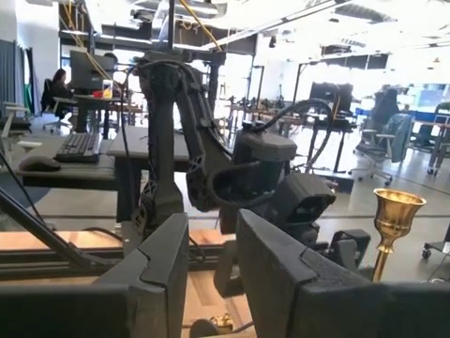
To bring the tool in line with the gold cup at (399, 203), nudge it right.
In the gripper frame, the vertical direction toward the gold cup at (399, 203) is down.
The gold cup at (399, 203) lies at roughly 21.3cm from the camera.
